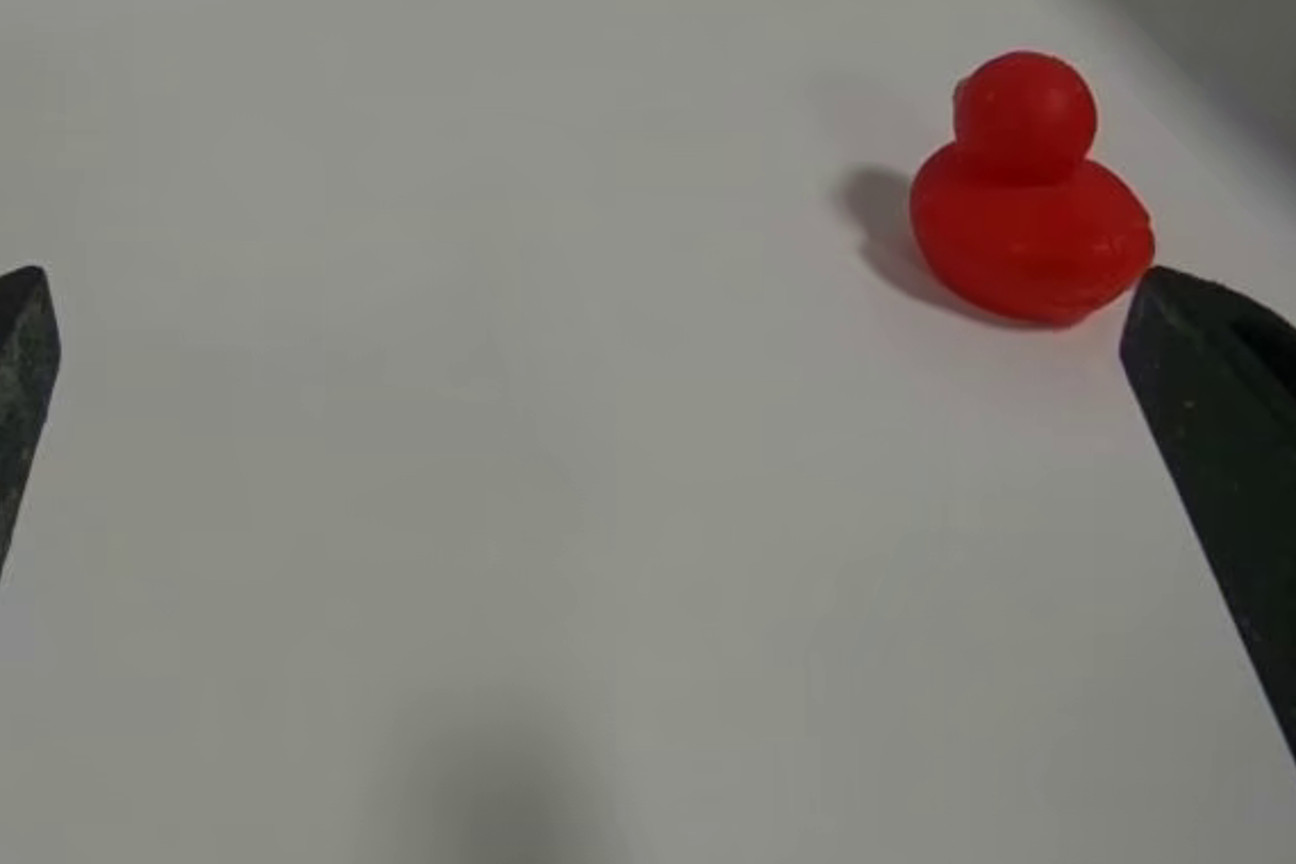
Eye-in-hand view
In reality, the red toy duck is 40 mm wide.
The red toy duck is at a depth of 293 mm.
